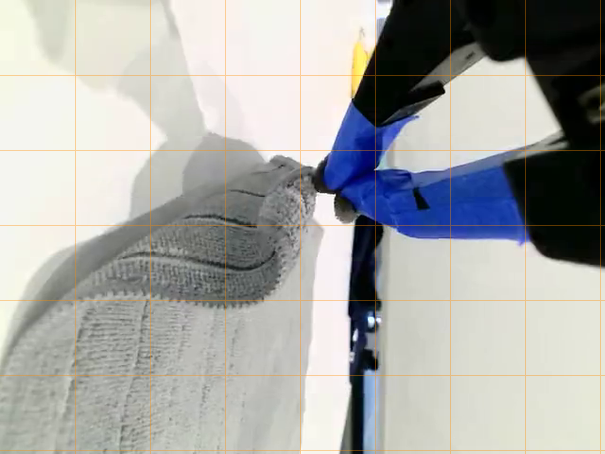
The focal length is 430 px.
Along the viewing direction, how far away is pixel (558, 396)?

22.0 inches

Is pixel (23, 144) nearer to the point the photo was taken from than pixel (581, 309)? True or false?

True

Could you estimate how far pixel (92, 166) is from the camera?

4.5 inches

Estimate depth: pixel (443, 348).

25.1 inches

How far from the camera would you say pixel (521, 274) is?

23.9 inches

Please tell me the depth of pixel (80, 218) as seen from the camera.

4.3 inches

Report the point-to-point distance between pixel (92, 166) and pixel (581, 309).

24.9 inches

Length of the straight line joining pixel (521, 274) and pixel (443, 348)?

6.0 inches

